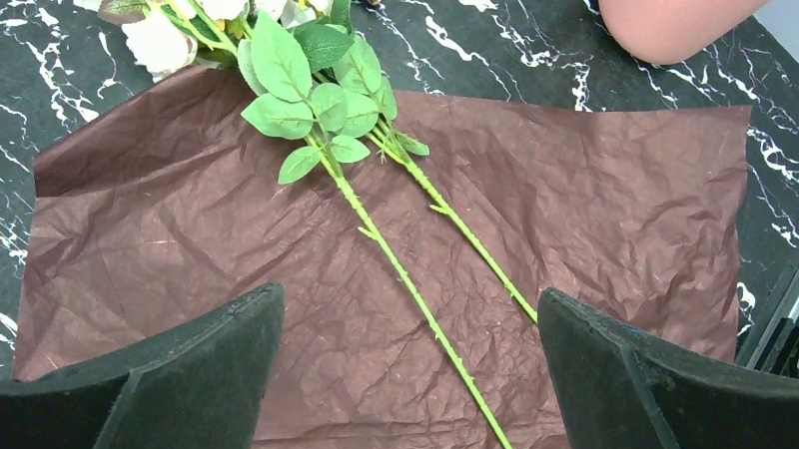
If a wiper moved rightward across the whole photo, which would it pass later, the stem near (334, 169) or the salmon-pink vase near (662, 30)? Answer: the salmon-pink vase
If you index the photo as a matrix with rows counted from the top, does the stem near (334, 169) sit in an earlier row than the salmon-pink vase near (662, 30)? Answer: no
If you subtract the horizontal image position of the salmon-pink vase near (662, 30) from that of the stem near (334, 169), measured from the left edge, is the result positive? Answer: no
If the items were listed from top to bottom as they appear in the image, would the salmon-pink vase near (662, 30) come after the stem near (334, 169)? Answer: no
